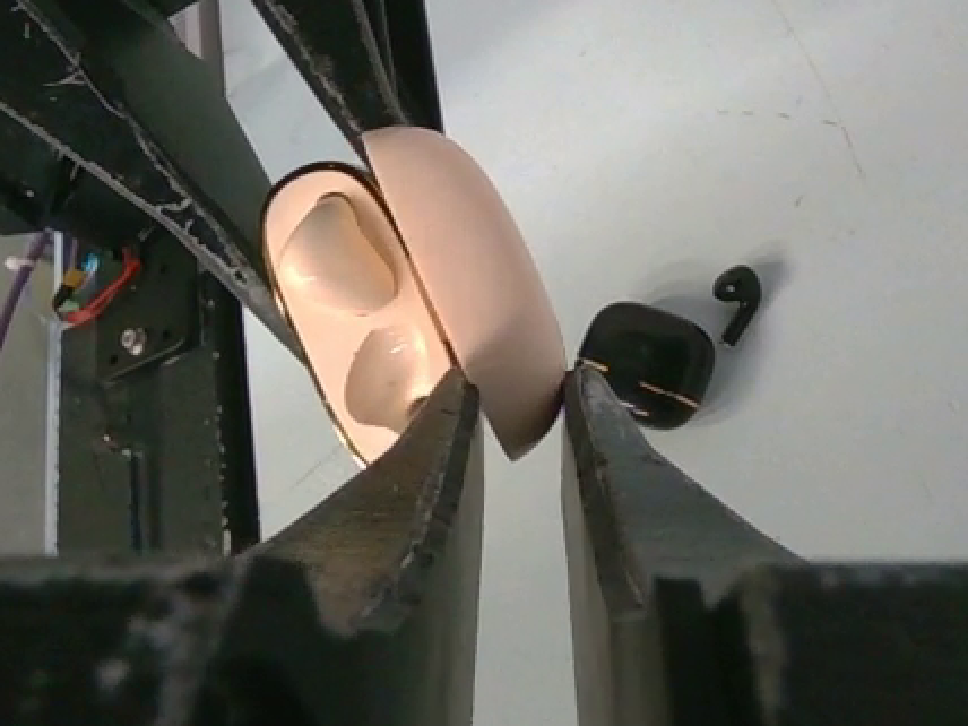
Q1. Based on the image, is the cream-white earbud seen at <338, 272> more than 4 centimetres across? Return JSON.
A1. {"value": false}

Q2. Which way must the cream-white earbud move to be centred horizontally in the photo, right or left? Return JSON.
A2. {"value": "right"}

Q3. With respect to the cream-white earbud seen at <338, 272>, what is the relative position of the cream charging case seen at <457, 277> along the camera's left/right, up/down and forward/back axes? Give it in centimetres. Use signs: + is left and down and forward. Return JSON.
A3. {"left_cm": -1.9, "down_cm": 0.1, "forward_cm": -1.4}

